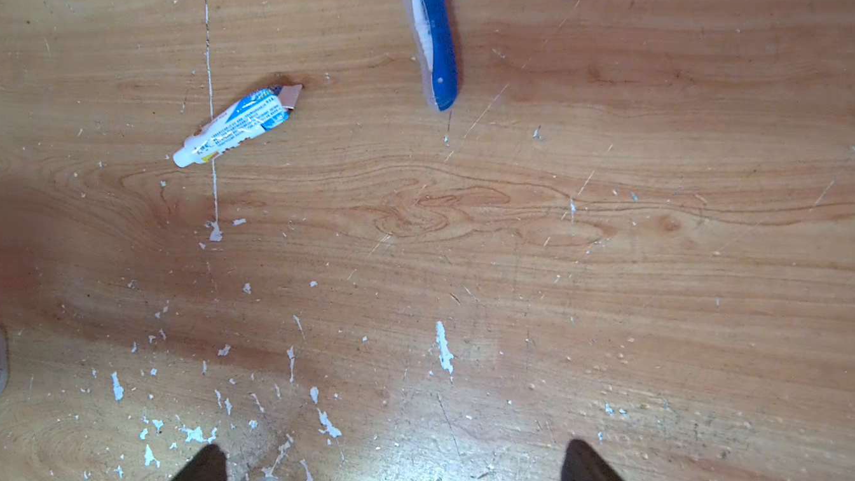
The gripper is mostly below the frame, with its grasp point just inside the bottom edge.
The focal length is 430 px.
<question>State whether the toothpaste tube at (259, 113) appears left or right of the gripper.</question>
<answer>left</answer>
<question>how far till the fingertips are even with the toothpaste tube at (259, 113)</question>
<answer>approximately 209 mm</answer>
